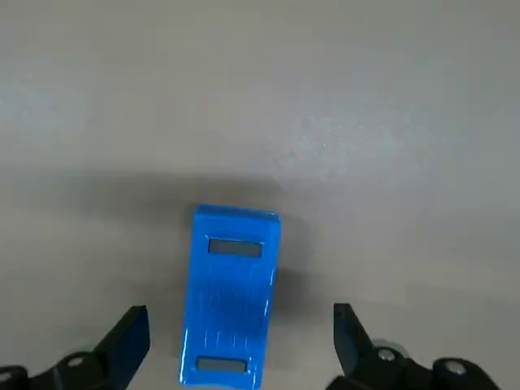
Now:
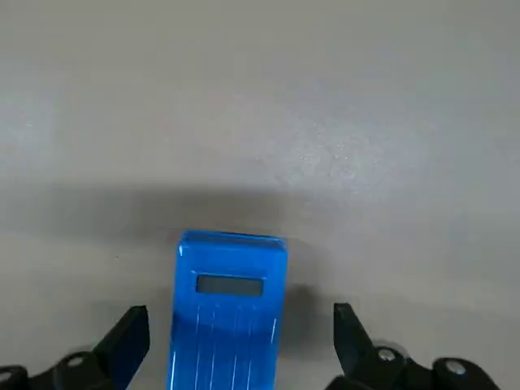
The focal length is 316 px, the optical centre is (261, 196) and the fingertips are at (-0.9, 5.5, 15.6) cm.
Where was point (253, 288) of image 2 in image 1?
[254, 251]
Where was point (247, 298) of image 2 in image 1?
[248, 259]
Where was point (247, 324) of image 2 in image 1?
[247, 281]
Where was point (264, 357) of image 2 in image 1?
[260, 313]
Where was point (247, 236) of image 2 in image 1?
[249, 210]
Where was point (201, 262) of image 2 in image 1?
[212, 228]
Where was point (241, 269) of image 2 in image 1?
[244, 235]
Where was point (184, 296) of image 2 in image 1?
[198, 256]
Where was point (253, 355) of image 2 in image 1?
[251, 311]
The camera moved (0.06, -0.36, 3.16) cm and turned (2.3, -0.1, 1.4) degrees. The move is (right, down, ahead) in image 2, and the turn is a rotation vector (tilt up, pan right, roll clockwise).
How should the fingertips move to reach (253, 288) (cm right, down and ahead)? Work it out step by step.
Match in image 1: (254, 251)
Lens distortion: small
Without the rotation = (254, 251) rotated by (-2.3, 0.1, -1.4) degrees = (256, 264)
Parallax in y = 264 - 288 = -24 px
Pixels from centre = 264 - 196 = 68 px
Depth = (focal length · move down - pixels from centre · move ahead) / parallax = (316 · (-0.36) - 68 · 3.16) / (-24) = (-113.76 - 214.88) / (-24) = -328.64 / (-24) = 13.7 cm
Right of the camera = (x - centre x) · depth / focal length = (253 - 261) · 13.7 / 316 = -0.3 cm
Down from the camera = (y - centre y) · depth / focal length = (288 - 196) · 13.7 / 316 = 4.0 cm
From the fingertips = (right, down, depth) - fingertips = (-0.3, 4.0, 13.7) - (-0.9, 5.5, 15.6) = (0.6, -1.5, -1.9) cm
Between the fingers? maybe
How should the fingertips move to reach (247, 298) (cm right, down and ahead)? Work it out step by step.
Match in image 1: (248, 259)
Lens distortion: small
Without the rotation = (248, 259) rotated by (-2.3, 0.1, -1.4) degrees = (250, 273)
Parallax in y = 273 - 298 = -25 px
Pixels from centre = 273 - 196 = 77 px
Depth = (focal length · move down - pixels from centre · move ahead) / parallax = (316 · (-0.36) - 77 · 3.16) / (-25) = (-113.76 - 243.32) / (-25) = -357.08 / (-25) = 14.3 cm
Right of the camera = (x - centre x) · depth / focal length = (247 - 261) · 14.3 / 316 = -0.6 cm
Down from the camera = (y - centre y) · depth / focal length = (298 - 196) · 14.3 / 316 = 4.6 cm
From the fingertips = (right, down, depth) - fingertips = (-0.6, 4.6, 14.3) - (-0.9, 5.5, 15.6) = (0.3, -0.9, -1.3) cm
Between the fingers? yes
